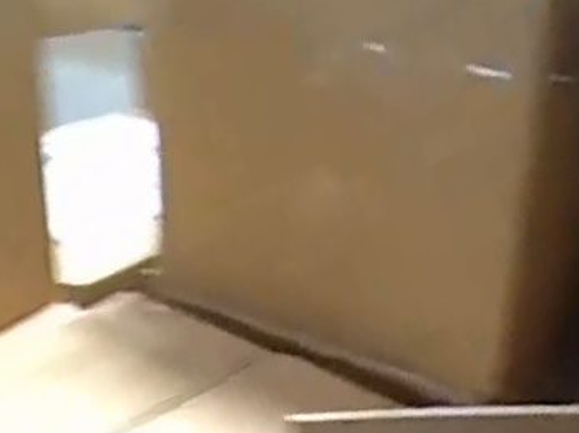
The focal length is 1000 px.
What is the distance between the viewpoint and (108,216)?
1157 mm

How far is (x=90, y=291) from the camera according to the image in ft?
3.85

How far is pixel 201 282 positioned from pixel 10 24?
1.122 feet

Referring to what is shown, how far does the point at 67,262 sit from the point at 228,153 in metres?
0.26

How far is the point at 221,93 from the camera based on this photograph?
1.03m

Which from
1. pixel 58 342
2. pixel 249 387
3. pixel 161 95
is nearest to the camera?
pixel 249 387

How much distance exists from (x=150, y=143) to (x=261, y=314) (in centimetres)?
22.6

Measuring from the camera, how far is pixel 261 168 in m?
1.03

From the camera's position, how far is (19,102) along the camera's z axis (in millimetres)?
998

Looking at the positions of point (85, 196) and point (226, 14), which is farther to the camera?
point (85, 196)

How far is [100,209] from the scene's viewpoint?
45.48 inches

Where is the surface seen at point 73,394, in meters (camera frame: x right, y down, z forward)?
(-0.191, 0.158, 0.897)

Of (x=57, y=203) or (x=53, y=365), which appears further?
(x=57, y=203)

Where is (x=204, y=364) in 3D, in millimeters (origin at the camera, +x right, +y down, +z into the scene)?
(-77, 135, 914)

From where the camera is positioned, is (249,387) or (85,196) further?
(85,196)

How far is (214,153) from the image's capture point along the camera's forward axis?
106.5 cm

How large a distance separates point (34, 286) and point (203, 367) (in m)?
0.25

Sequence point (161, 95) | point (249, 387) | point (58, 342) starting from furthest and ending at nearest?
point (161, 95) → point (58, 342) → point (249, 387)

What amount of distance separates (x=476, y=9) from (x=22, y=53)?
0.44 meters

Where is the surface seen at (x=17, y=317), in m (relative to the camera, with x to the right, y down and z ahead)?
(-0.279, 0.104, 1.043)

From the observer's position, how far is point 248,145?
1029 millimetres

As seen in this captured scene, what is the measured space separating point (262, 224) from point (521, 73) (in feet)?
1.01

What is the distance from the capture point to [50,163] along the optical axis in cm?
114.8
